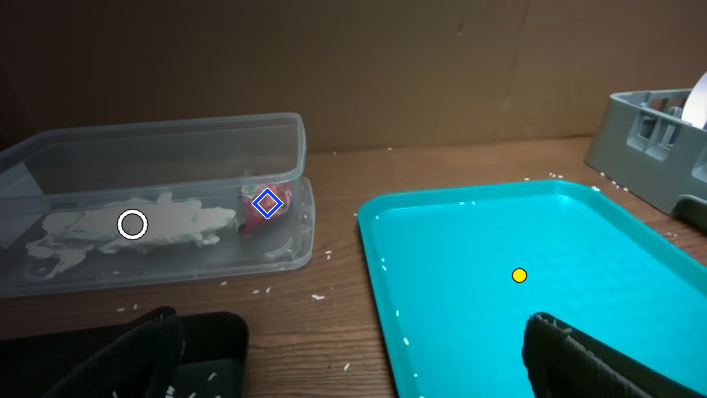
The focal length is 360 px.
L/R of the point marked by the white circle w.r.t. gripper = left
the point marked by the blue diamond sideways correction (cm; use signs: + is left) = 8.0
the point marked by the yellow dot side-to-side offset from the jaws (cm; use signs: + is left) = -15.9
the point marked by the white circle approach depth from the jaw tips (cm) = 22.1
